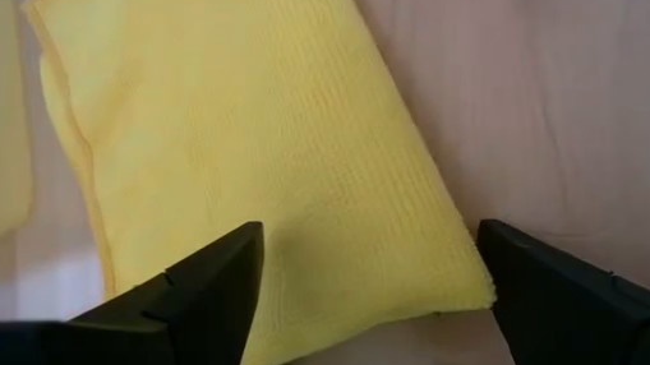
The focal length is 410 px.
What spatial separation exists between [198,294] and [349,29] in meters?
0.083

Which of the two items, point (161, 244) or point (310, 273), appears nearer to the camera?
point (310, 273)

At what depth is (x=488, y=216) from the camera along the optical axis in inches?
3.86

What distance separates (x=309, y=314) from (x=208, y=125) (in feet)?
0.240

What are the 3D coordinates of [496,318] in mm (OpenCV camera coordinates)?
(38, 30, 92)

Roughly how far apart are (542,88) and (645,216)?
1.33 inches

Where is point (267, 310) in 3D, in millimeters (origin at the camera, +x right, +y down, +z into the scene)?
(-17, 39, 126)

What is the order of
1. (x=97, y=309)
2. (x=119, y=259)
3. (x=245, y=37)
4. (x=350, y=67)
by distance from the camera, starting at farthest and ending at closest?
(x=119, y=259), (x=245, y=37), (x=350, y=67), (x=97, y=309)

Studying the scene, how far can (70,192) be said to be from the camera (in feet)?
0.660

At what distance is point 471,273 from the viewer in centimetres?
9.7

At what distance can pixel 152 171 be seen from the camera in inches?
6.23

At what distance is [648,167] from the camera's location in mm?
81

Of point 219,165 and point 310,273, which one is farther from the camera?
point 219,165

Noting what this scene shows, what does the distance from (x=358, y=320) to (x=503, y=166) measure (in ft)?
0.181

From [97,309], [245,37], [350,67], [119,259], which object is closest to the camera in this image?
[97,309]

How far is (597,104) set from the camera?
8.6 cm

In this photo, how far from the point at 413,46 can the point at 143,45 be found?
0.110 metres

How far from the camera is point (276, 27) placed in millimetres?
130

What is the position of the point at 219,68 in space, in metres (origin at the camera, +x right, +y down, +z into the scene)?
(-0.037, -0.040, 0.143)

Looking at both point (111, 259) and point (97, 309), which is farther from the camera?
point (111, 259)

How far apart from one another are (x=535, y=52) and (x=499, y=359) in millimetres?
73

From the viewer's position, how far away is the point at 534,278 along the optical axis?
0.077 metres

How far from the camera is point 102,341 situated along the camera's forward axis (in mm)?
44
